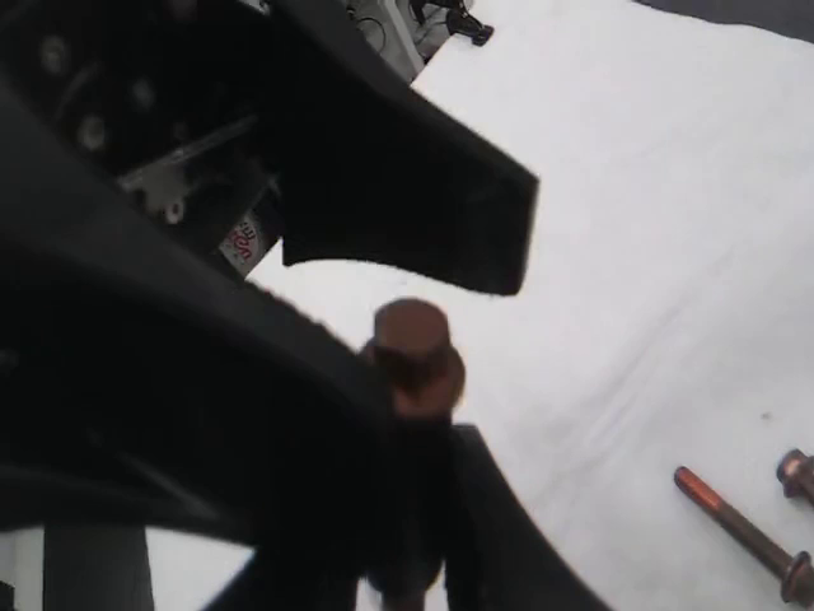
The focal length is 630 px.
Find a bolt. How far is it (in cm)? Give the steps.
Position in the image: (795, 471)
Endpoints: (795, 449), (795, 495)
Apparent size = 495 - 449 = 46 px
Actual size: about 1.6 cm
Distance from the camera = focal length * actual size / apparent size = 630 * 1.6 / 46 = 21.9 cm
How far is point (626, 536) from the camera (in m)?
0.263
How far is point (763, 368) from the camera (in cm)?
25.5
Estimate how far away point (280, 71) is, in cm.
11.5
